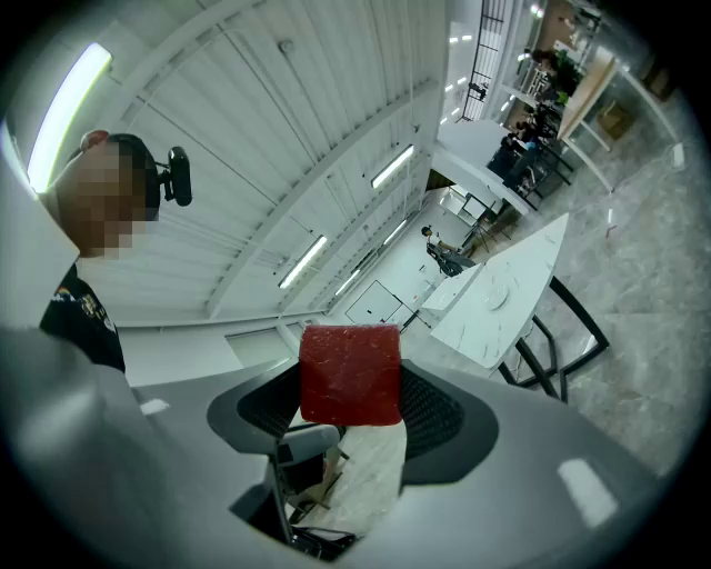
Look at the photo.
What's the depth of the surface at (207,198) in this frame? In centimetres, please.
Roughly 124.0 cm.
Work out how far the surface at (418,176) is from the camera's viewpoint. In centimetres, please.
Somewhere near 437.3 cm.
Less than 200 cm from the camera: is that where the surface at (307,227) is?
No
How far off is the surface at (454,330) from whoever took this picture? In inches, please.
The camera is 29.4 in from the surface at (454,330).
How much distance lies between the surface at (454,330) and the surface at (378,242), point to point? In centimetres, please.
Just about 453.6 cm.
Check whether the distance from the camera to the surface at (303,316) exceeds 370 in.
No
